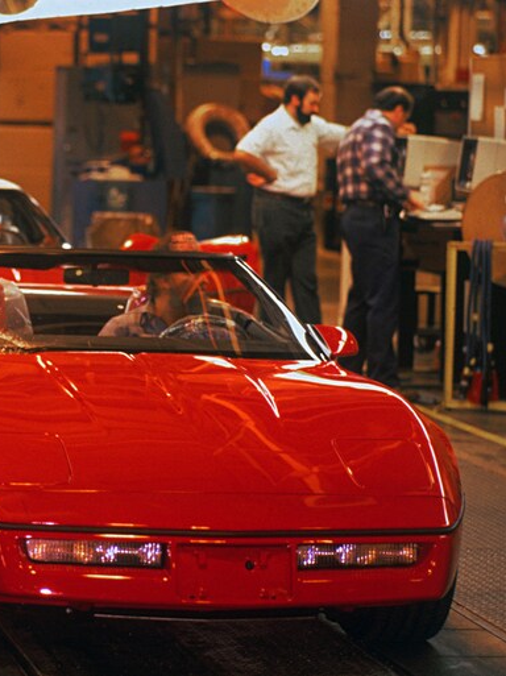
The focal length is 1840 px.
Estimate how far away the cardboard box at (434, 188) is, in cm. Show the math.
Edge pixels: (435, 166), (434, 205)
True size ≈ 32.4 cm
Apparent size = √((435 - 434)² + (205 - 166)²) = 39 px
Distance = focal length · true size / apparent size = 1840 · 32.4 / 39 = 1528.6 cm
